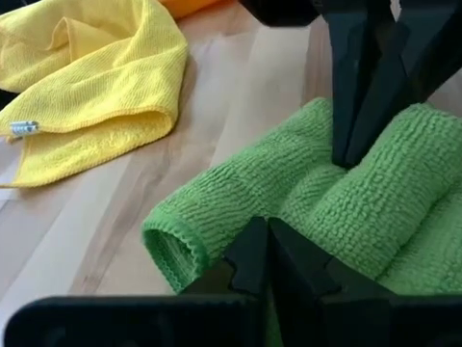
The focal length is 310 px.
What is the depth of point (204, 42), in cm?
27.3
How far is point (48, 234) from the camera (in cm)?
16.9
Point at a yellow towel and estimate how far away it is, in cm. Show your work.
Position in the image: (88, 54)
Opposite edges: (6, 105), (185, 41)
Span in the image = sqrt((185 - 6)^2 + (105 - 41)^2) = 190 px
True span: about 15.0 cm
Depth = focal length * true span / span in the image = 310 * 15.0 / 190 = 24.5 cm
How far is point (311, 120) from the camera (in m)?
0.127
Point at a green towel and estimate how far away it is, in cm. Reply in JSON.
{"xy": [428, 220], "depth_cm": 9.7}
